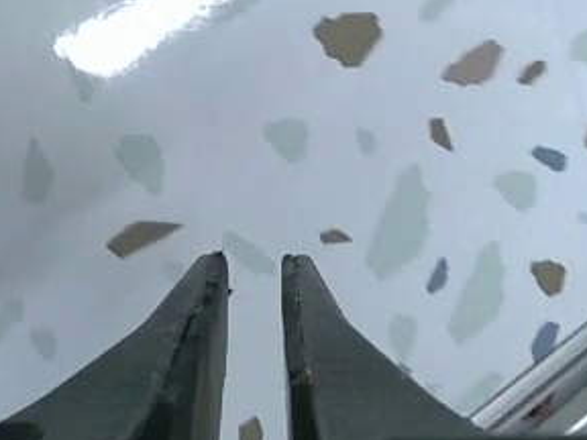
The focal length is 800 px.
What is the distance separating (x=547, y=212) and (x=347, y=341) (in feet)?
0.578

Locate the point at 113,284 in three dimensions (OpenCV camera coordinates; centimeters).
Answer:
(-4.4, 1.5, 19.8)

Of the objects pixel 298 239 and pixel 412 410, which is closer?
pixel 412 410

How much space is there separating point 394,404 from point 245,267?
135mm

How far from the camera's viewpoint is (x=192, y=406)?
88mm

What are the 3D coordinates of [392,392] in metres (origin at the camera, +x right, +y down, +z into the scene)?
(0.010, 0.018, 0.086)

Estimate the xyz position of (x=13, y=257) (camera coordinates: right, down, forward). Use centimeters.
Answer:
(-6.4, 0.8, 18.4)

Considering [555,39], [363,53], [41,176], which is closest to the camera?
[41,176]

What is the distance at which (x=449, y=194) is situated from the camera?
0.238 metres

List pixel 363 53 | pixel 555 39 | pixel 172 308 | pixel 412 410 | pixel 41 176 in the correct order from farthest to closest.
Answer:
1. pixel 555 39
2. pixel 363 53
3. pixel 41 176
4. pixel 172 308
5. pixel 412 410

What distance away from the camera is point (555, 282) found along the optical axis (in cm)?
27.5

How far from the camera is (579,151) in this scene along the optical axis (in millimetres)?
257

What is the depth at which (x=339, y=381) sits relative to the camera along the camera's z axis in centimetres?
8.9

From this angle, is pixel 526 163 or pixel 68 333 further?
pixel 526 163

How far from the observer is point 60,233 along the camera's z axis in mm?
187

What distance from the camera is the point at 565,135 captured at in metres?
0.251

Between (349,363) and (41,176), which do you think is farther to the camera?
(41,176)

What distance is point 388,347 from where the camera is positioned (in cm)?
24.9

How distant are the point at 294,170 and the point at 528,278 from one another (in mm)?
102

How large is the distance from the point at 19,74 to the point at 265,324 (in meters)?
0.096

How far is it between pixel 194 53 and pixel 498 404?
0.561ft

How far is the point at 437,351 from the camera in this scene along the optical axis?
0.850 ft

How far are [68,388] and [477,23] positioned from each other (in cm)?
16.8
